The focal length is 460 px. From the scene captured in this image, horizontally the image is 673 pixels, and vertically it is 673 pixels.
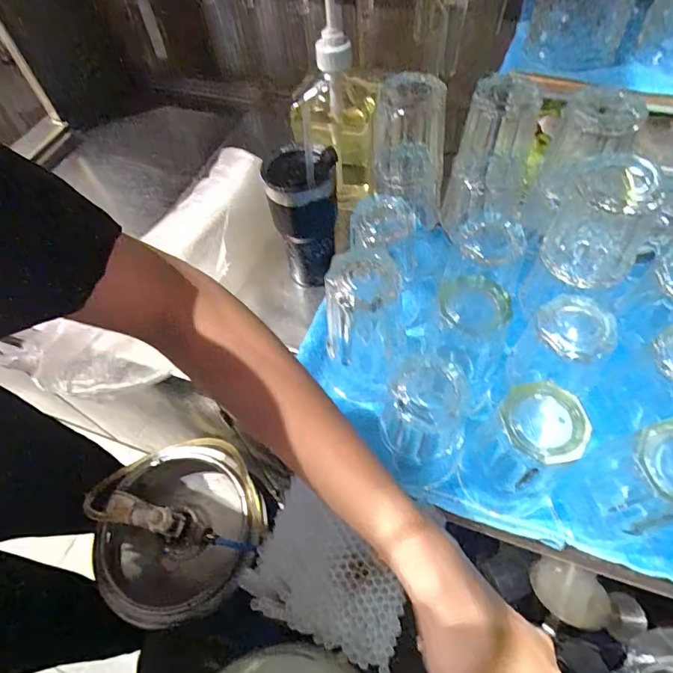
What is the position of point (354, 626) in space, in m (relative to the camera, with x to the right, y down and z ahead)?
(0.013, 0.212, 0.334)

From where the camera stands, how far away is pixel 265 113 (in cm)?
91.5

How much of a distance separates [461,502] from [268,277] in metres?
0.379

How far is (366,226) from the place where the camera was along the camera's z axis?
17.32 inches

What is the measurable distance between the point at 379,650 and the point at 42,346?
0.427 metres

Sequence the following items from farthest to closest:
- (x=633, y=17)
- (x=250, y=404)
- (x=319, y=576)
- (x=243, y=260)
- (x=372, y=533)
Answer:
(x=243, y=260), (x=633, y=17), (x=319, y=576), (x=250, y=404), (x=372, y=533)

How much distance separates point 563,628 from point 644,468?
0.636 ft

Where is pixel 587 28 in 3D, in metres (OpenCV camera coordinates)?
(0.225, -0.276, 0.410)

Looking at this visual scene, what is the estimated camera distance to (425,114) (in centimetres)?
43.5

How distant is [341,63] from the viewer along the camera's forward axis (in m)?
0.541

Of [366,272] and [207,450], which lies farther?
[207,450]

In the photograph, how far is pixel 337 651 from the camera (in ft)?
1.074

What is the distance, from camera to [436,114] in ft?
1.430

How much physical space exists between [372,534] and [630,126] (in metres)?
0.372

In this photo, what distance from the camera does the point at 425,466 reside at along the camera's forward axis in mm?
451

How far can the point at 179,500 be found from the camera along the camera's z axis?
2.404ft

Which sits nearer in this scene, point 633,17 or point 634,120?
point 634,120

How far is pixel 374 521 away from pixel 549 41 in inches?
17.94

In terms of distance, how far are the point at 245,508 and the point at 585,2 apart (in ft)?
2.306

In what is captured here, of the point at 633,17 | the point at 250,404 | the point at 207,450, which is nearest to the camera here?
the point at 250,404

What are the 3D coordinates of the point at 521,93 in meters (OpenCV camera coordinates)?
(0.169, -0.221, 0.417)

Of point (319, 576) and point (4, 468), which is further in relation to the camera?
point (4, 468)

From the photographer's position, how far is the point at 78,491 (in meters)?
0.732
